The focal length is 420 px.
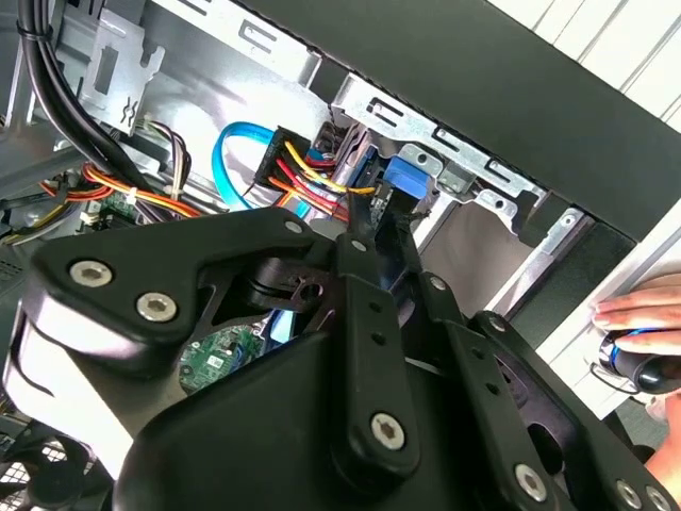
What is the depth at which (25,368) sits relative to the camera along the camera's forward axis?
7.7 cm

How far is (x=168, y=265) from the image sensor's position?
0.08m

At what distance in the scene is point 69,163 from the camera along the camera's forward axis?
0.858 feet

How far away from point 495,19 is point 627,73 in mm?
233

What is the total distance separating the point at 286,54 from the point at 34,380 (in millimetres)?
110

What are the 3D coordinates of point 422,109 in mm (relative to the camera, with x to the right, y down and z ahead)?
(27, -46, 135)

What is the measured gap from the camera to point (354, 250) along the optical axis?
118 millimetres

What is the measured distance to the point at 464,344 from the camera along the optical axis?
96mm

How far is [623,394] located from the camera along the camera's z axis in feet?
1.33

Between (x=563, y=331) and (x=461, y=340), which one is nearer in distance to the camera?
(x=461, y=340)

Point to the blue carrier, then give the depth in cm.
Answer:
(403, 180), 15.8 cm

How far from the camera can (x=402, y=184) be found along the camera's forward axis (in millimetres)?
159

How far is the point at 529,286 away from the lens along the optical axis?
0.546ft

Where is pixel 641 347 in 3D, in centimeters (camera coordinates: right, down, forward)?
(24.2, 7.6, 33.3)

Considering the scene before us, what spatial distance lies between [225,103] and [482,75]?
0.22 metres

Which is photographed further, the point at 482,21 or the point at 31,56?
the point at 31,56

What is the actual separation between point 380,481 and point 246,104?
289 millimetres

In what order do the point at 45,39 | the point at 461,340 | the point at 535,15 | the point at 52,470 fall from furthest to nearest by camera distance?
1. the point at 52,470
2. the point at 535,15
3. the point at 45,39
4. the point at 461,340
